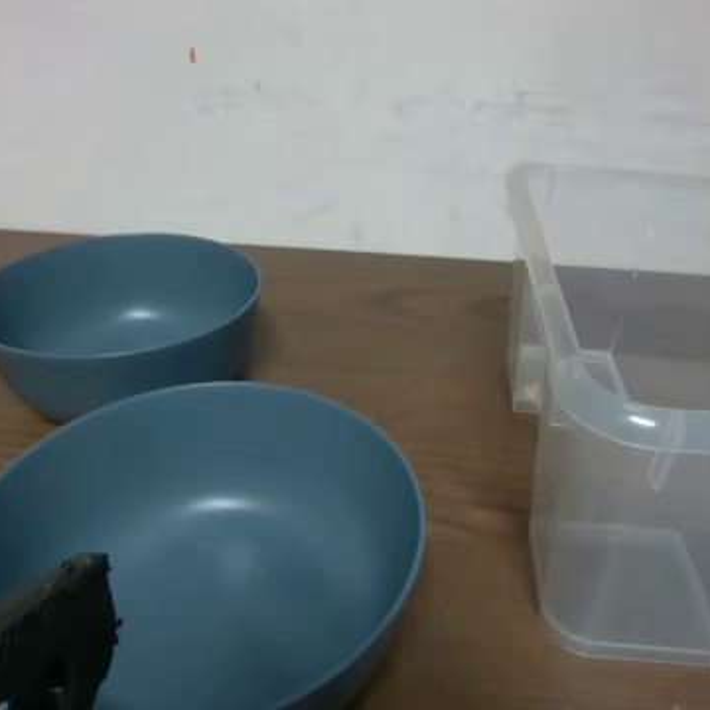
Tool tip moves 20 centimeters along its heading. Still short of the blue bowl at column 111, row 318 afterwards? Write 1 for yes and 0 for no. 1
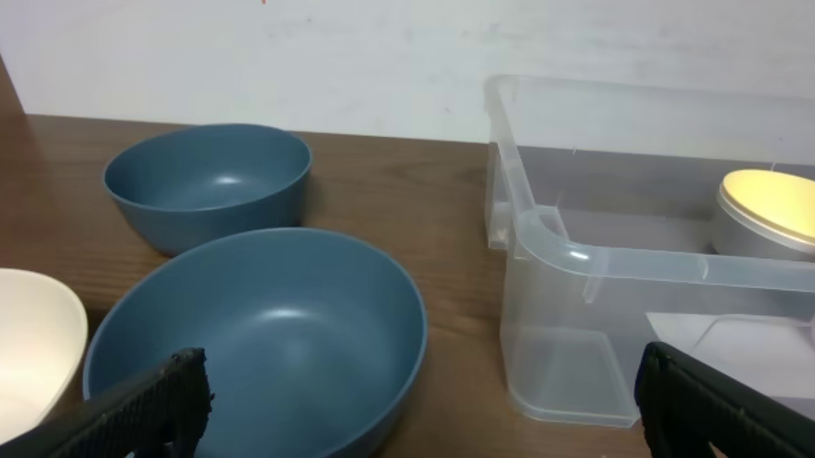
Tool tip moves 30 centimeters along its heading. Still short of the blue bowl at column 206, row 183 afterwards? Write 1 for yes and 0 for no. 1
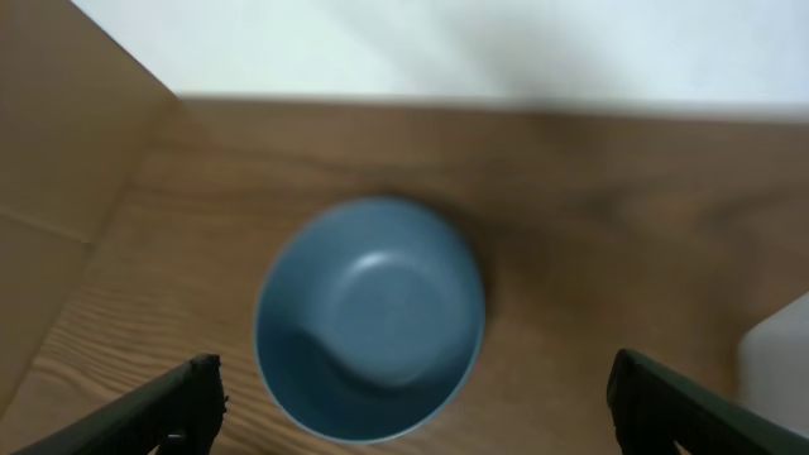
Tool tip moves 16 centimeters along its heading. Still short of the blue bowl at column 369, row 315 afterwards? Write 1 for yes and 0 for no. 1
